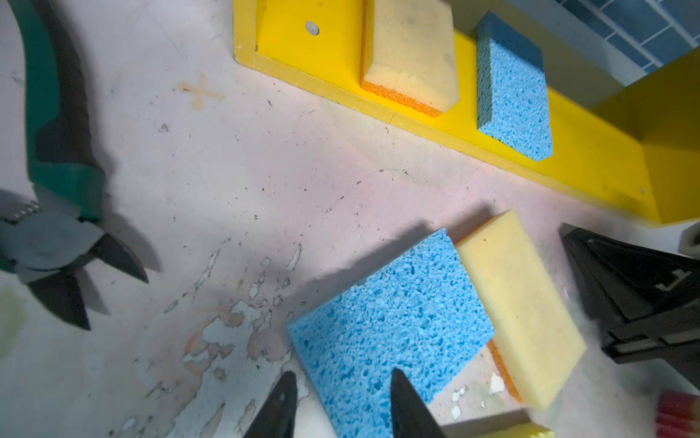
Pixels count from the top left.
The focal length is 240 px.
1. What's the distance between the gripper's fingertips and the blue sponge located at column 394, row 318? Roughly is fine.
0.06 metres
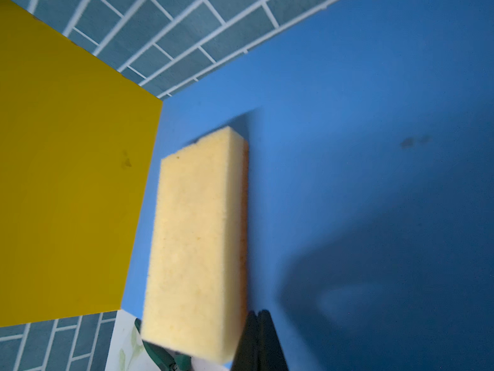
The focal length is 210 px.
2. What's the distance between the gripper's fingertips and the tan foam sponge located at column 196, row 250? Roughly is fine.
0.05 metres
